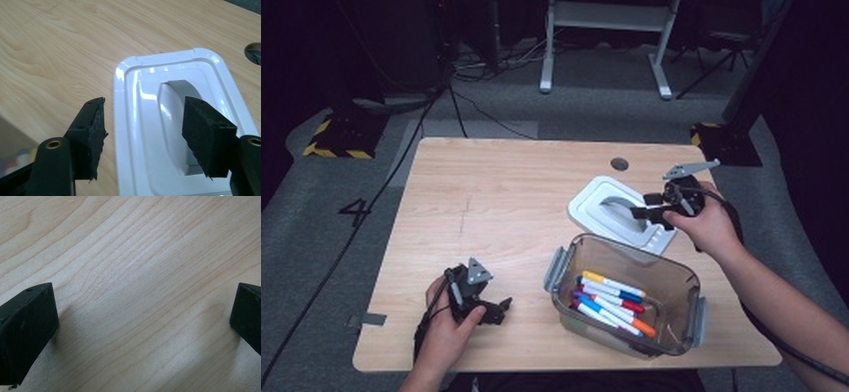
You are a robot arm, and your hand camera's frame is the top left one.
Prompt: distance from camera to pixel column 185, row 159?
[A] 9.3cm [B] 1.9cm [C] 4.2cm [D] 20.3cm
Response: D

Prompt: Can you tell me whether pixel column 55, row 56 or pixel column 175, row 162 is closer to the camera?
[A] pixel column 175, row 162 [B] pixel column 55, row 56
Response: A

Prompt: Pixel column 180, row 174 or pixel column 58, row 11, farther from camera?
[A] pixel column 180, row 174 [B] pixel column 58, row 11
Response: B

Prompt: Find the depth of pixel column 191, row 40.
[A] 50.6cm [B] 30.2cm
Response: B

